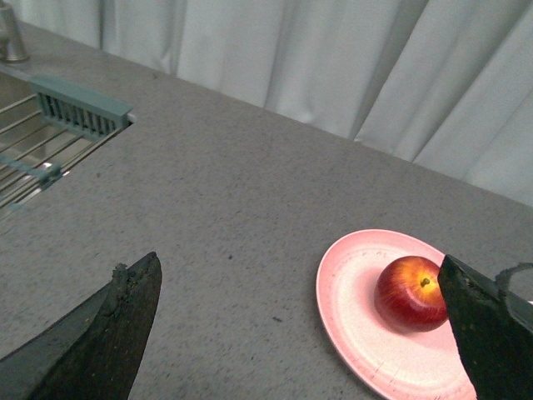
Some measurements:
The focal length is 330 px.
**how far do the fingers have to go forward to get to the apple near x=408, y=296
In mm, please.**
Something like 169 mm.

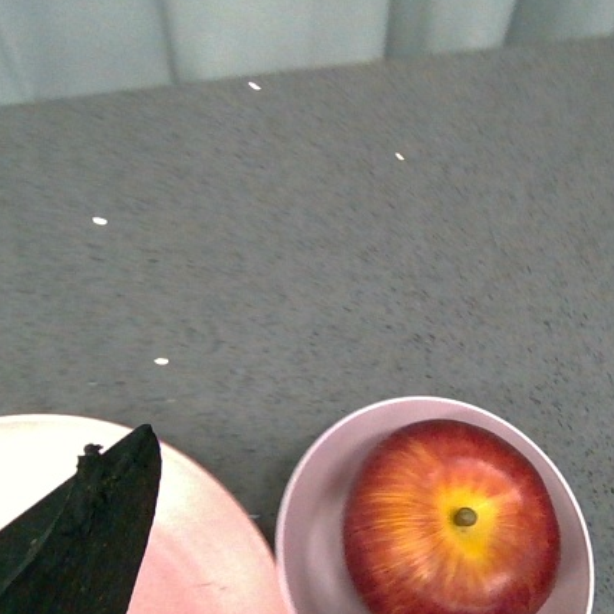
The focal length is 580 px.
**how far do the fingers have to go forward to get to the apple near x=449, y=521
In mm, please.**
Something like 58 mm.

